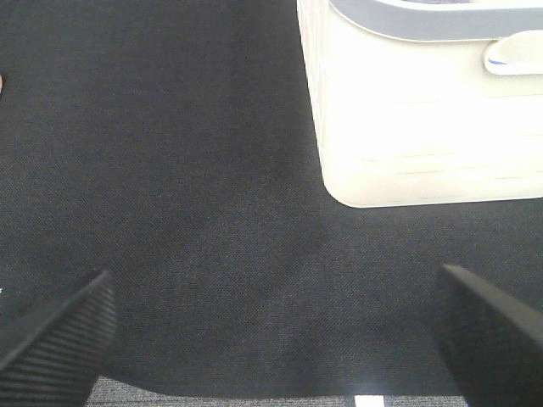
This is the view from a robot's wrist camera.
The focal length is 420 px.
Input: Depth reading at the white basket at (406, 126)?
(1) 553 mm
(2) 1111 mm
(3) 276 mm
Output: (3)
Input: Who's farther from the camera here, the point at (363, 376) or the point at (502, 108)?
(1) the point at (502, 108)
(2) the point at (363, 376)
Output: (2)
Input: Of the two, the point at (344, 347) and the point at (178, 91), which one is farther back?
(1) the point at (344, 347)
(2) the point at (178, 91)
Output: (2)
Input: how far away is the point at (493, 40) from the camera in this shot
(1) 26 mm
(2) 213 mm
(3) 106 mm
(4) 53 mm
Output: (2)
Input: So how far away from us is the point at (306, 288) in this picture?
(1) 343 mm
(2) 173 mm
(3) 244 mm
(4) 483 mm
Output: (1)
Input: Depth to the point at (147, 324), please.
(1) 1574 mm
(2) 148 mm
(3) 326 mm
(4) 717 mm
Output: (3)
